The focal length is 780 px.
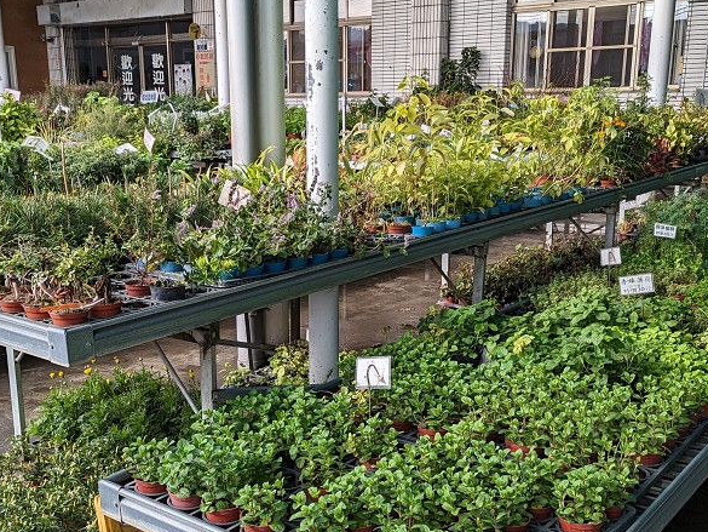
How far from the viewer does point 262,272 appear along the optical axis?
334 cm

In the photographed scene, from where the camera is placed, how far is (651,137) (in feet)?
22.9

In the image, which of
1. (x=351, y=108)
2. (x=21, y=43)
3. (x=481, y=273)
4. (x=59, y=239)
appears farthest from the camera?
(x=21, y=43)

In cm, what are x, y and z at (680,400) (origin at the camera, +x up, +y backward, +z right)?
(-47, -279, 113)

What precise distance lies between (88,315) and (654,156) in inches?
219

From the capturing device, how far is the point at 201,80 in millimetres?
16483

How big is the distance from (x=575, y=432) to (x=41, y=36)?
62.1ft

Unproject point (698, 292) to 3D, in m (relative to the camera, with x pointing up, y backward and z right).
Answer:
(-0.15, -4.23, 1.80)

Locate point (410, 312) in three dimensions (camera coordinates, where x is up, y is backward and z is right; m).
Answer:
(-0.44, -7.43, 0.53)

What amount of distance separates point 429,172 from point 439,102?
553cm

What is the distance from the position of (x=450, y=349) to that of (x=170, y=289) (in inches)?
48.0

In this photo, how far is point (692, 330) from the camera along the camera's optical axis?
3730mm

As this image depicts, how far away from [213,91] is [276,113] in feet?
33.3

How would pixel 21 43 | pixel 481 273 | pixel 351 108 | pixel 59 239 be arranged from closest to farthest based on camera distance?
1. pixel 59 239
2. pixel 481 273
3. pixel 351 108
4. pixel 21 43

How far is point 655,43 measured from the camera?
28.0 ft

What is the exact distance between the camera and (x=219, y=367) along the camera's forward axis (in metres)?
5.74

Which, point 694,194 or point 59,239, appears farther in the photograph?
point 694,194

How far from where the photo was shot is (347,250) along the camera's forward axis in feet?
12.1

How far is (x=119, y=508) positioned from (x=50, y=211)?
2074 mm

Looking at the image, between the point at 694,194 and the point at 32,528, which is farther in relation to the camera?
the point at 694,194

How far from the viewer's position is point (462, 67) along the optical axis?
43.8 feet

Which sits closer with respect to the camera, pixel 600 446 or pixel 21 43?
pixel 600 446

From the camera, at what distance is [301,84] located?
1606 cm
